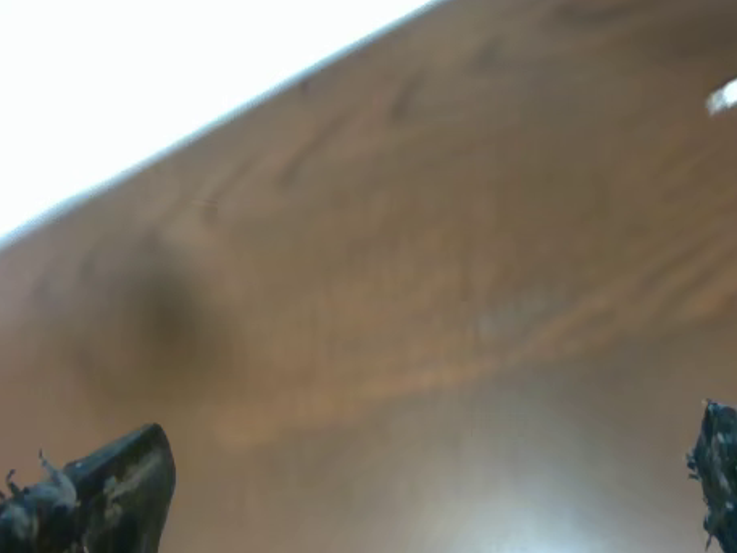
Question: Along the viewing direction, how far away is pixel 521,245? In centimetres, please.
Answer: Approx. 43.2 cm.

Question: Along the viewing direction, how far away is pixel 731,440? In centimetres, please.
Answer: Approx. 7.9 cm.

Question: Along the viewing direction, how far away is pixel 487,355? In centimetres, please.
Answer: Approx. 43.2 cm.

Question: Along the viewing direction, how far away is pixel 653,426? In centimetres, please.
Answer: Approx. 36.7 cm.

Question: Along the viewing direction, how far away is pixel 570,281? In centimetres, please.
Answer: Approx. 40.9 cm.

